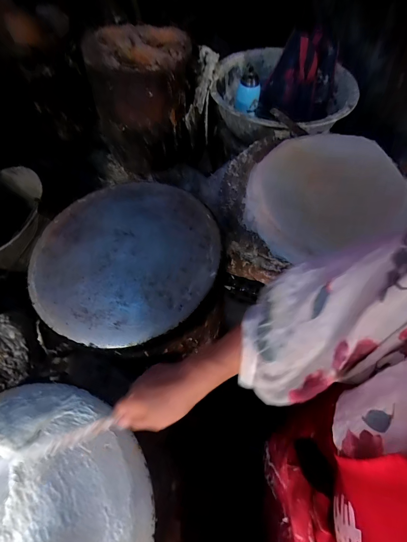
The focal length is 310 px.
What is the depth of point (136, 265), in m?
0.578
